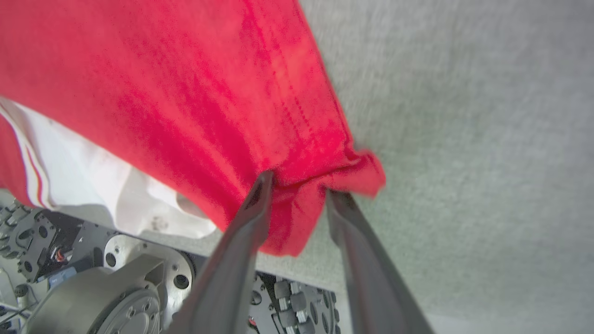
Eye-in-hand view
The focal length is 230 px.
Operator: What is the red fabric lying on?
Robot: The red fabric is lying on a flat grey surface.
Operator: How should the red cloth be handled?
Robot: Grip it gently and lift it slowly so the fabric doesn't snag or stretch.
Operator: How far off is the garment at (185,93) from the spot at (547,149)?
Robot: About 16.4 centimeters.
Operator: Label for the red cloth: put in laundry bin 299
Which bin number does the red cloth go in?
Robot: The red cloth goes in laundry bin 299.
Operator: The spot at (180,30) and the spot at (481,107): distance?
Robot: About 13.4 centimeters.
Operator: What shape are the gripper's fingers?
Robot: Long, narrow and tapered
